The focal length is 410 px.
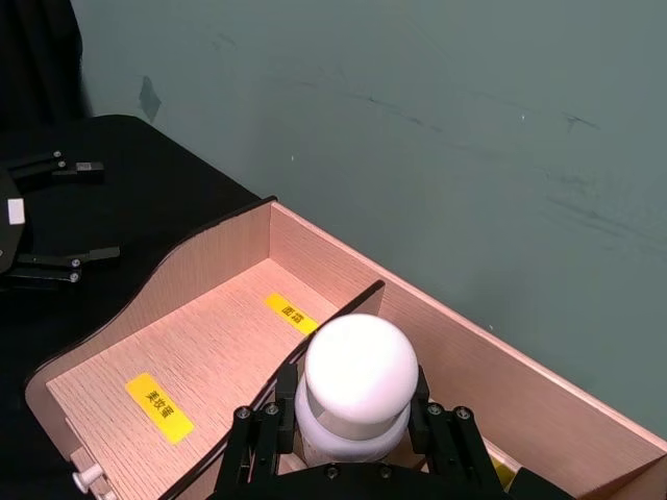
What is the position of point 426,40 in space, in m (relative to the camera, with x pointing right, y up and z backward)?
(0.077, 0.170, -0.330)

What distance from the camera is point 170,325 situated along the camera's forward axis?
273 mm

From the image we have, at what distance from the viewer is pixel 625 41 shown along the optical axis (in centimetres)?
24.9

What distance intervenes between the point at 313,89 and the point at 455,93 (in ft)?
0.529

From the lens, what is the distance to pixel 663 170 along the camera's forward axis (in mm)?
263

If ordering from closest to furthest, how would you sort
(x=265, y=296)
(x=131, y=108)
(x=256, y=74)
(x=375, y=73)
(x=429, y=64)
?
(x=265, y=296) < (x=429, y=64) < (x=375, y=73) < (x=256, y=74) < (x=131, y=108)

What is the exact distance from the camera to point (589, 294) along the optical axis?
327 mm

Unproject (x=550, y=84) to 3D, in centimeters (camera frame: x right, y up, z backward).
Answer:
(15.4, 11.6, -28.5)

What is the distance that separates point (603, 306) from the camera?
1.063ft

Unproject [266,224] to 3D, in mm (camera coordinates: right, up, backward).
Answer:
(-50, 20, -314)

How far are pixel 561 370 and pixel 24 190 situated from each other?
46.3 centimetres

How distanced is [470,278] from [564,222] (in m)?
0.105

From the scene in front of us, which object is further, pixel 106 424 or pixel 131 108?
pixel 131 108

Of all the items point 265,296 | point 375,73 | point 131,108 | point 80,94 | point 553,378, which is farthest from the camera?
point 80,94

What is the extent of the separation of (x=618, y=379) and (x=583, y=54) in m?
0.259

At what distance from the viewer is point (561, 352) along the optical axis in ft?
1.200

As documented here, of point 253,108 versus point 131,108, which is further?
point 131,108

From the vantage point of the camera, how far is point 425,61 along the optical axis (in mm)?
339

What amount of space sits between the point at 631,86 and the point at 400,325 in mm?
210

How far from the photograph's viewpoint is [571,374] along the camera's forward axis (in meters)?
0.368

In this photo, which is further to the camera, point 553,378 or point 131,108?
point 131,108

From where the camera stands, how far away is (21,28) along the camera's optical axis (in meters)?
0.707
